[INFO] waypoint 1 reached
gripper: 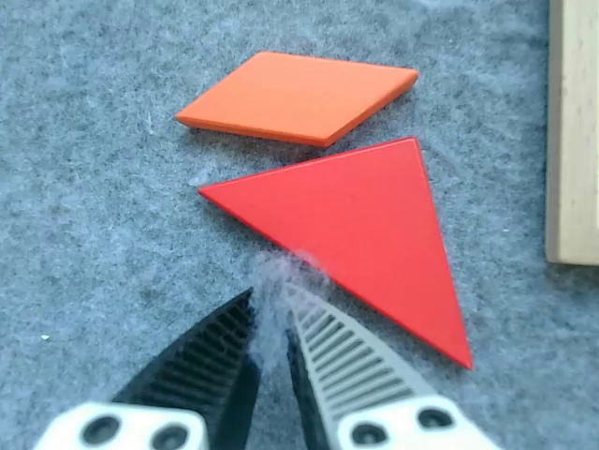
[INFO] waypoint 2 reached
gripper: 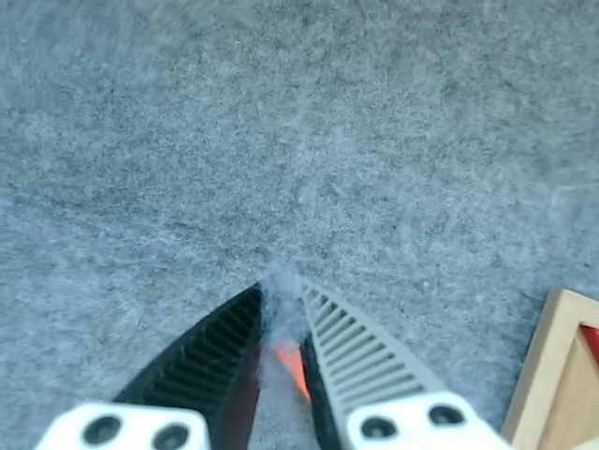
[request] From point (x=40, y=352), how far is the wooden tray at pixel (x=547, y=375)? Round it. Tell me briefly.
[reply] My estimate is 19 centimetres.
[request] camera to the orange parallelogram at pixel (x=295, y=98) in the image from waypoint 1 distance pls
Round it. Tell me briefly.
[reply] Maybe 13 centimetres.
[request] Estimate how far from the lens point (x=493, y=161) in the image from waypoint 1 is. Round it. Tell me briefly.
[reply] Depth: 13 centimetres.
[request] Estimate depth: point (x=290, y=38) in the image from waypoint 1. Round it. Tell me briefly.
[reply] Point (x=290, y=38) in the image from waypoint 1 sits about 14 centimetres away.
